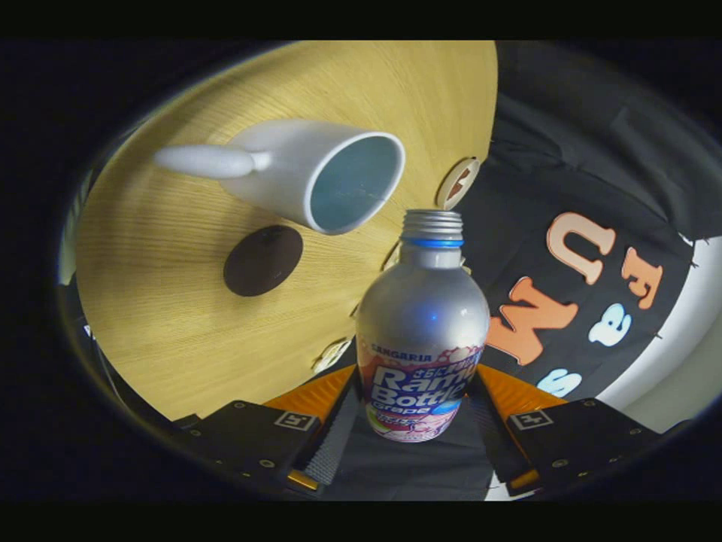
closer one? the point at (329, 111) / the point at (441, 421)
The point at (441, 421).

closer one? the point at (447, 388) / the point at (359, 386)
The point at (447, 388).

closer one? the point at (545, 177) / the point at (229, 287)
The point at (229, 287).

How far off is the point at (529, 266) from whoever took this picture (m)?
0.675 m.

How distant is the point at (359, 386) from the point at (545, 177) (m)?
0.962 m.

